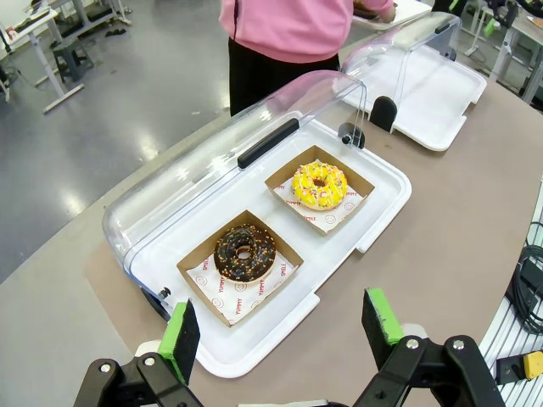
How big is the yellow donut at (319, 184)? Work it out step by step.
True size ≈ 9.3 cm
Opposite edges: (292, 186), (346, 186)
Size in the image = 346 - 292 = 54 px
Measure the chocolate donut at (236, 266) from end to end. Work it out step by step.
True size ≈ 9.2 cm
Opposite edges: (235, 281), (254, 225)
Size in the image = √((254 - 235)² + (281 - 225)²) = 59 px
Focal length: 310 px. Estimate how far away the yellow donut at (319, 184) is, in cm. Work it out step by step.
Distance = focal length × true size / size in the image = 310 × 9.3 / 54 = 53.4 cm
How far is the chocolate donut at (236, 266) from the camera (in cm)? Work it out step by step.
Distance = focal length × true size / size in the image = 310 × 9.2 / 59 = 48.3 cm
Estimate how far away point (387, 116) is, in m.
0.60
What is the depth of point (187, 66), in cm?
243.1
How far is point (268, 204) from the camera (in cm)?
52.3
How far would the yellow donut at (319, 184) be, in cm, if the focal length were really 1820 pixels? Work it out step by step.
Distance = focal length × true size / size in the image = 1820 × 9.3 / 54 = 313.4 cm
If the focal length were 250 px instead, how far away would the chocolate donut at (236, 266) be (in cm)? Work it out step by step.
Distance = focal length × true size / size in the image = 250 × 9.2 / 59 = 39.0 cm
